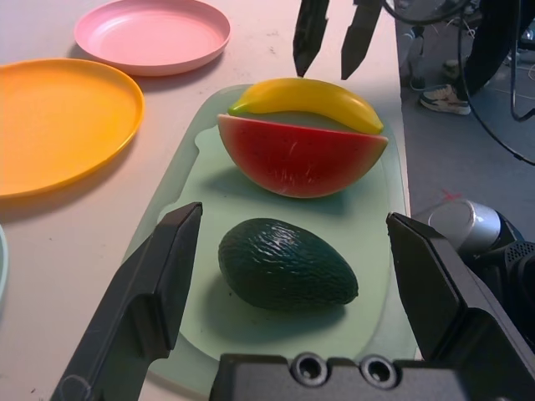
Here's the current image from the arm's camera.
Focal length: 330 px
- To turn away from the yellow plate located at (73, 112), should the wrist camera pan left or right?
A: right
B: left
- A
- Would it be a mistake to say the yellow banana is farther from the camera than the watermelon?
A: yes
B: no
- B
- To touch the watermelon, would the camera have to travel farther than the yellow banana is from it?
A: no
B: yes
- A
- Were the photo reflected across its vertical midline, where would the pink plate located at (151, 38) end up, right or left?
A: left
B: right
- B
